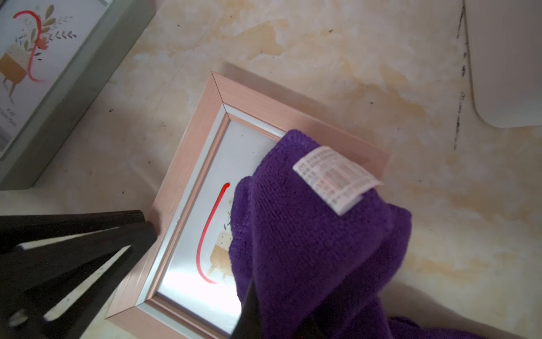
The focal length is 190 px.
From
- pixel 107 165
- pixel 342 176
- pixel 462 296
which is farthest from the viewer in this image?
pixel 107 165

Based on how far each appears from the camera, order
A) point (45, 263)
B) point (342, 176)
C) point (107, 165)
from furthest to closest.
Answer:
1. point (107, 165)
2. point (45, 263)
3. point (342, 176)

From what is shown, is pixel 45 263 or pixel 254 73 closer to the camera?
pixel 45 263

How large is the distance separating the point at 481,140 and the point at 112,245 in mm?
270

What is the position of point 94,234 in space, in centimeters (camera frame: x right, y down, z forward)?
(-10.6, 3.7, 11.4)

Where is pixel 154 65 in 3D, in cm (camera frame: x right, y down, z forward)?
(-10.7, -8.8, 17.3)

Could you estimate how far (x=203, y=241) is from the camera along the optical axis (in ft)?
0.51

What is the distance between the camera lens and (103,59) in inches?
6.38

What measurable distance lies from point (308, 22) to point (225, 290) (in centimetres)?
21.6

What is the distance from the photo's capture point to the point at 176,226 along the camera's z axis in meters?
0.15

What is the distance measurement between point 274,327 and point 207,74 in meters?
0.17

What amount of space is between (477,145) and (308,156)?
163 mm

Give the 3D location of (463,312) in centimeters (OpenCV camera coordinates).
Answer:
(14.3, 10.0, 14.1)

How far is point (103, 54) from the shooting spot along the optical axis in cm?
16.0

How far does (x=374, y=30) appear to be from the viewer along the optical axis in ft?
0.52

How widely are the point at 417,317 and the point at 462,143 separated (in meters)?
0.13

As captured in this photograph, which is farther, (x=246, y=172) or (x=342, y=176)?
(x=246, y=172)

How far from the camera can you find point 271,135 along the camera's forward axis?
0.16 m

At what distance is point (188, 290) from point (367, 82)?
0.697 ft

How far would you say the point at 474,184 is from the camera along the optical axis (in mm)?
145

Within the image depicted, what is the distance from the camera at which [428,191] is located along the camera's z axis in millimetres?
148

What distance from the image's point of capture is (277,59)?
16.3 cm
